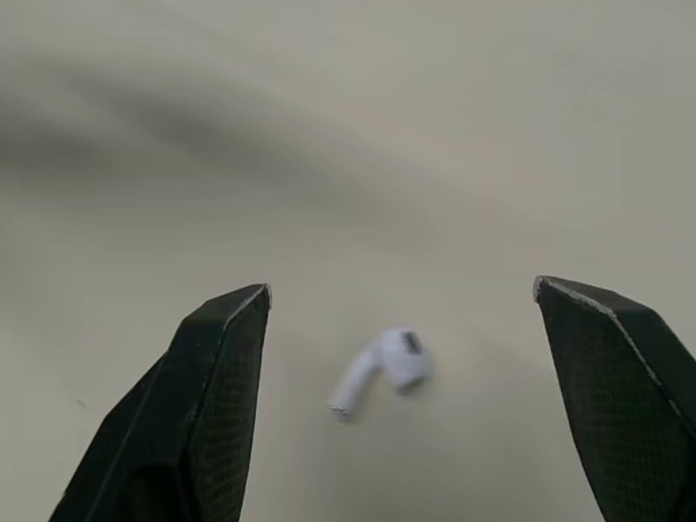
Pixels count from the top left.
Q: Work out how far point [620, 476] is from the camera's viewpoint.
(A) 2.1 centimetres
(B) 7.0 centimetres
(C) 3.8 centimetres
A: B
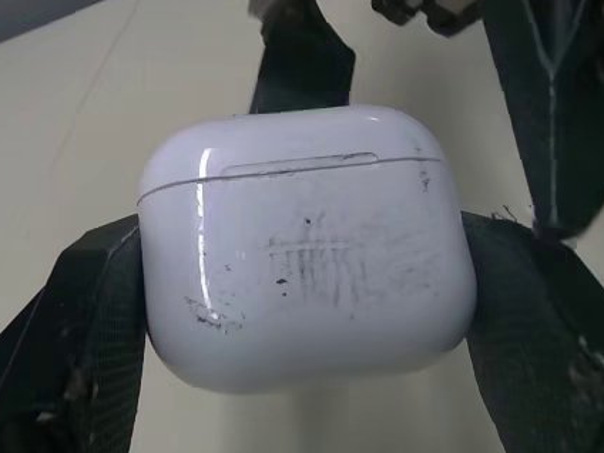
Q: Work out how far point [205, 227] is from the camera's viewpoint.
(A) 12.3 centimetres
(B) 8.3 centimetres
A: B
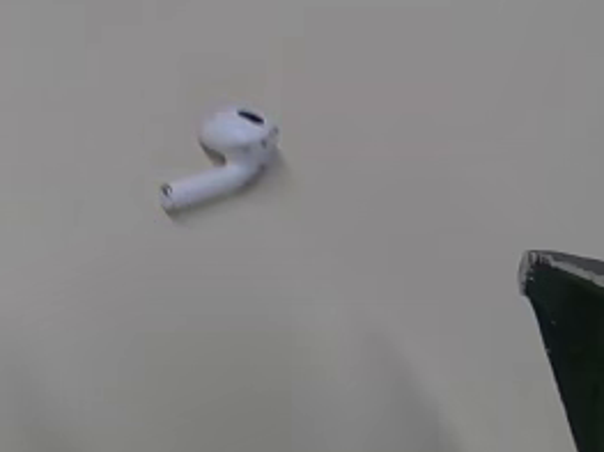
Q: Work out how far point [212, 147] is from the camera's viewpoint.
(A) 6.0 centimetres
(B) 33.4 centimetres
(C) 10.7 centimetres
(D) 18.9 centimetres
A: D
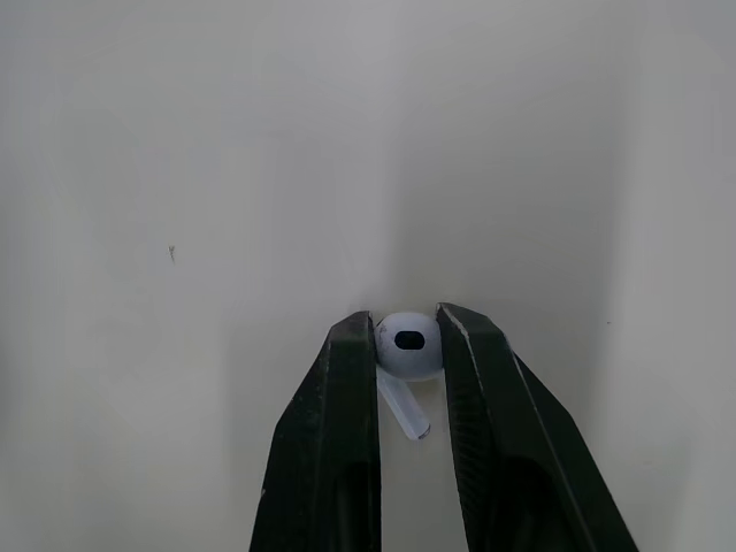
Q: Work out how far point [462, 166] is from the camera's viewpoint.
(A) 6.6 centimetres
(B) 4.6 centimetres
(C) 13.5 centimetres
(D) 9.4 centimetres
A: D
